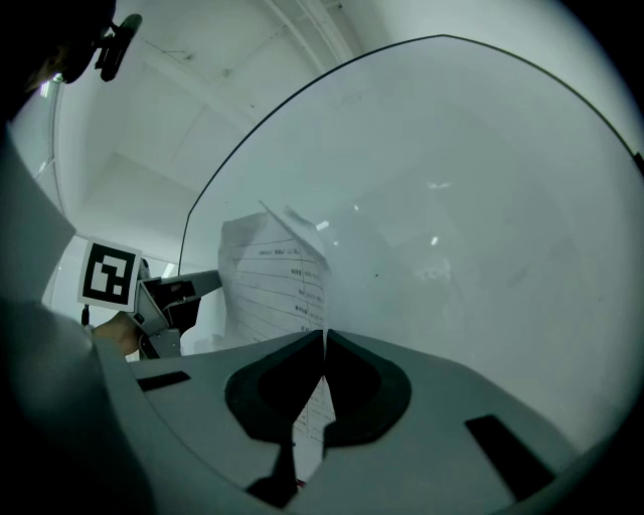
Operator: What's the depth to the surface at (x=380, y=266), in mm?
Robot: 110 mm
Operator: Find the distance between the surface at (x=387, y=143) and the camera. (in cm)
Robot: 12.9 cm
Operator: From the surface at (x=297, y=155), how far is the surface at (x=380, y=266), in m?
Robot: 0.200 m
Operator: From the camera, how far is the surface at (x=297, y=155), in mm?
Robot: 201 mm
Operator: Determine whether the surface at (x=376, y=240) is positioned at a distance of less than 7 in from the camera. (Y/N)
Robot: Y
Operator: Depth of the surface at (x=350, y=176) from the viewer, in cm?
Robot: 14.3 cm
